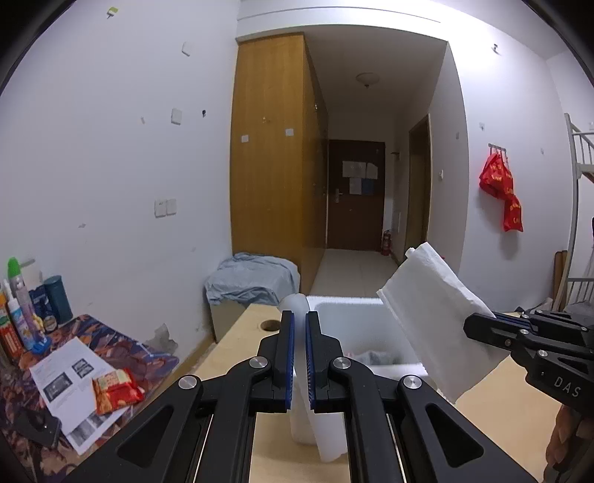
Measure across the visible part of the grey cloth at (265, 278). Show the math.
Real size ≈ 68.6 cm
Opposite edges: (208, 278), (299, 279)
Size in the image = √((299 − 208)² + (279 − 278)²) = 91 px
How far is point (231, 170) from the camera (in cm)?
170.5
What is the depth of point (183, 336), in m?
1.245
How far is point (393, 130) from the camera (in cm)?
342.7
